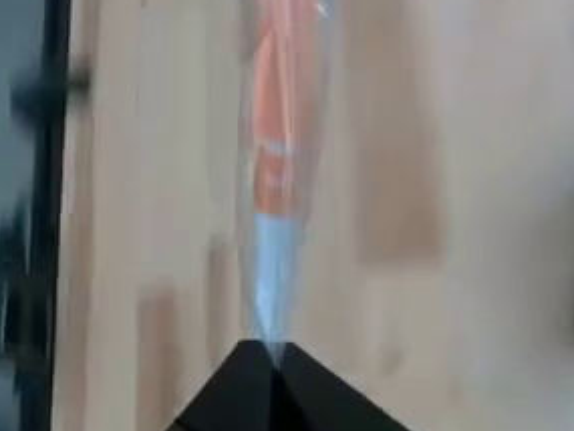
Q1. Let me know the depth of the surface at (x=532, y=297). Measure in cm. A rough figure will do.
A1. Approximately 34 cm.

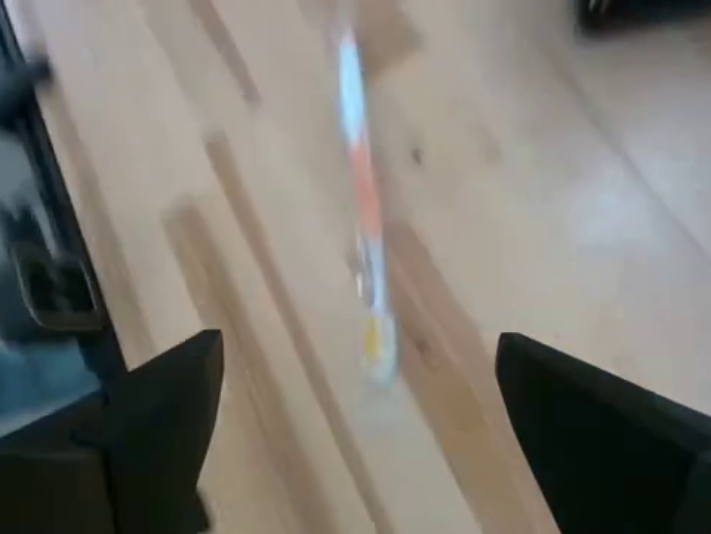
Q2. Let me know the depth of the surface at (x=218, y=295). Measure in cm. A rough figure will do.
A2. Approximately 26 cm.

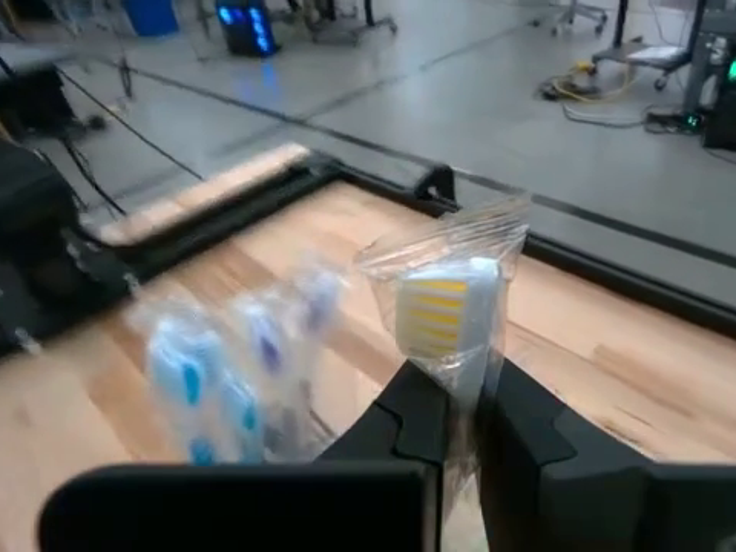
Q3. Let me know the depth of the surface at (x=683, y=204). Measure in cm. A rough figure will do.
A3. Approximately 211 cm.

